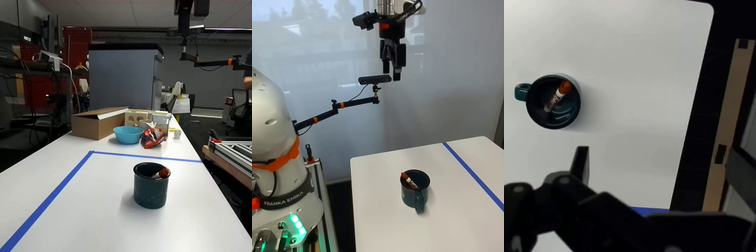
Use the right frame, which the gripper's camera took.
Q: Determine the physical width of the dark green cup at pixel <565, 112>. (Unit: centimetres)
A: approx. 10.9 centimetres
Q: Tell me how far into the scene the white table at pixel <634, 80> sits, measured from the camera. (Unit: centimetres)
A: approx. 57.6 centimetres
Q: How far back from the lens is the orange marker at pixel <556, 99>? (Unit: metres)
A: approx. 0.502 metres
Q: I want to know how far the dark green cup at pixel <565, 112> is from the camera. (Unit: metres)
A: approx. 0.558 metres
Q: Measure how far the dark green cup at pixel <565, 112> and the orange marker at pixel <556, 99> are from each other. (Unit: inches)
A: approx. 2.4 inches
